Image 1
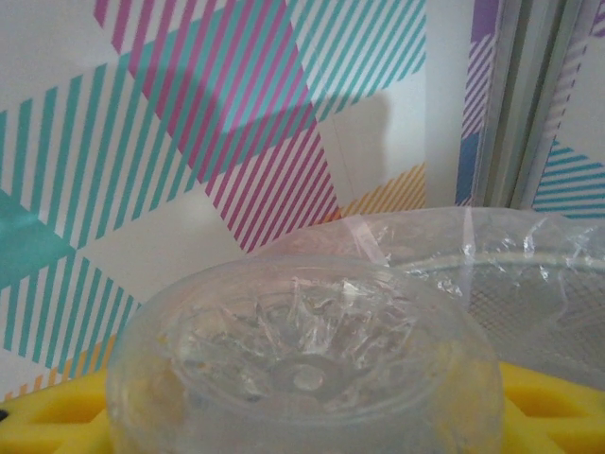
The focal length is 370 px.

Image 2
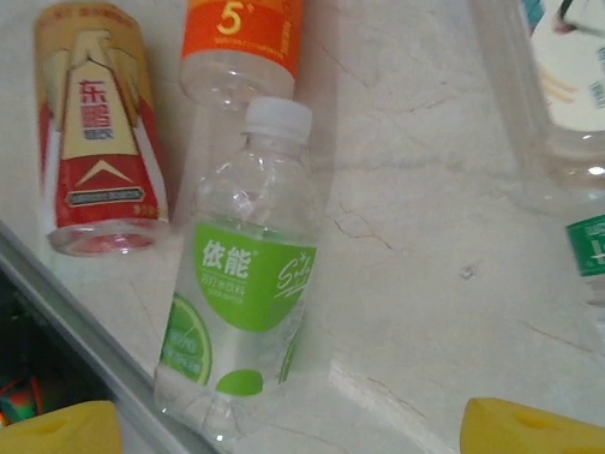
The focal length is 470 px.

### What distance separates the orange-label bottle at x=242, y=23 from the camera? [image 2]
8.4 inches

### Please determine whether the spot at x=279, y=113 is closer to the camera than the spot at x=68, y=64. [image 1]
No

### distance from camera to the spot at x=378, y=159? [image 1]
11.7 inches

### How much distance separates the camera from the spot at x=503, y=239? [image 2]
8.3 inches

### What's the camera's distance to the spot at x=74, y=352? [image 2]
13.0 inches

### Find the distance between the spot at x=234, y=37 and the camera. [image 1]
7.6 inches

